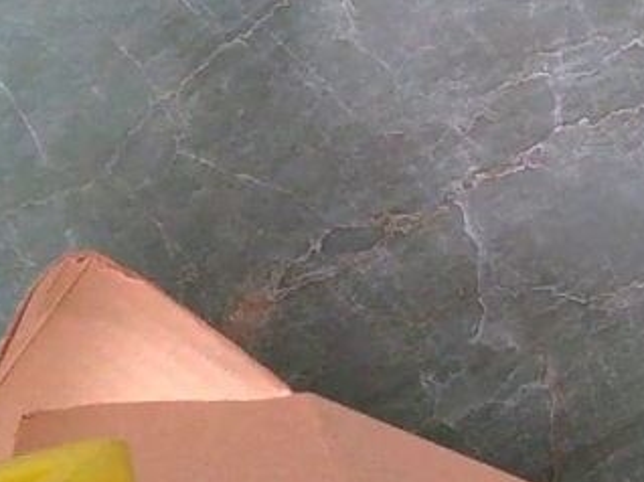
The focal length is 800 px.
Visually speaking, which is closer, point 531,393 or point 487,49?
point 487,49

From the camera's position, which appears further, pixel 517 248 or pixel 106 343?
pixel 517 248

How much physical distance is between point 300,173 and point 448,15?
55 mm

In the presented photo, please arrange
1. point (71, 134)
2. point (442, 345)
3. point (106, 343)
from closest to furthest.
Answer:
1. point (106, 343)
2. point (71, 134)
3. point (442, 345)

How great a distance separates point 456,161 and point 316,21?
0.165ft

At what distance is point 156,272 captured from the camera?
203 millimetres

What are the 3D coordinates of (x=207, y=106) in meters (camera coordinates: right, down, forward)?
(-0.027, -0.033, 0.195)

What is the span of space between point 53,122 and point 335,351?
0.089m

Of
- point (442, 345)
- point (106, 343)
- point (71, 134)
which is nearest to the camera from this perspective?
point (106, 343)

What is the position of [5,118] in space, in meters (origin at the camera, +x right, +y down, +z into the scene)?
(-0.072, -0.029, 0.191)

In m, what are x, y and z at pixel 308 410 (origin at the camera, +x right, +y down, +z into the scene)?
(-0.002, 0.028, 0.140)

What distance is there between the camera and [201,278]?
20.5cm

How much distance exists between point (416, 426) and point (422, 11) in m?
0.111

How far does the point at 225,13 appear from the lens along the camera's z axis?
0.190m

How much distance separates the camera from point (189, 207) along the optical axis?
0.658 ft

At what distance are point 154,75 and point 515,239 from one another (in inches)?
3.98

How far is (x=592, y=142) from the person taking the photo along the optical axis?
0.678ft

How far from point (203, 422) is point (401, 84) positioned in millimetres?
101

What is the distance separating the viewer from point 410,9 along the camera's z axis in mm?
194

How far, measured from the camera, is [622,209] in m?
0.212

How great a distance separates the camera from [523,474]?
22.8cm

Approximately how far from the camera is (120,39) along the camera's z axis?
18.9cm
